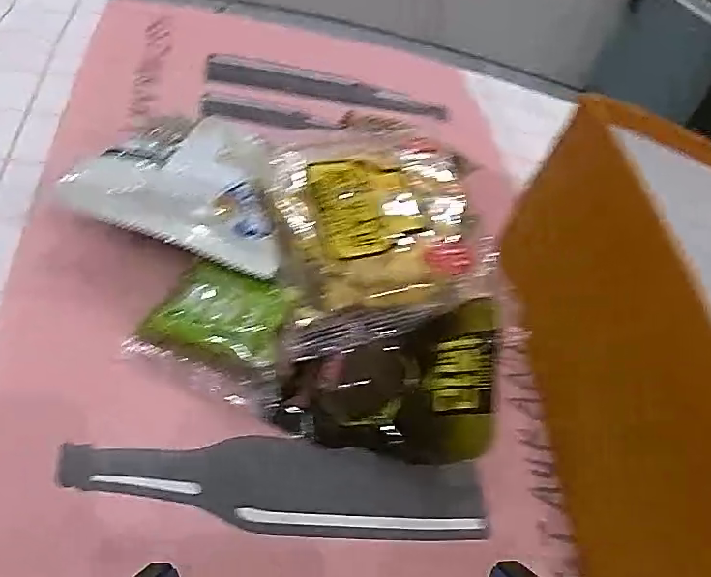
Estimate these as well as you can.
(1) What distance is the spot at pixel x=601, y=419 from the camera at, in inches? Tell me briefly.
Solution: The spot at pixel x=601, y=419 sits 11.5 in from the camera.
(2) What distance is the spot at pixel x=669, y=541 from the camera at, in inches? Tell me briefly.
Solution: The spot at pixel x=669, y=541 sits 9.2 in from the camera.
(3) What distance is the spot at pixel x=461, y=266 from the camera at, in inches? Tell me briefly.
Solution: The spot at pixel x=461, y=266 sits 12.2 in from the camera.
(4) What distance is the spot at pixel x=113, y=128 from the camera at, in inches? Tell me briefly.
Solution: The spot at pixel x=113, y=128 sits 16.1 in from the camera.
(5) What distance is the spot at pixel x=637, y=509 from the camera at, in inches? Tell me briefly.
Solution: The spot at pixel x=637, y=509 sits 10.1 in from the camera.
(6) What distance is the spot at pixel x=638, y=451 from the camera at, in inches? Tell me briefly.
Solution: The spot at pixel x=638, y=451 sits 10.3 in from the camera.
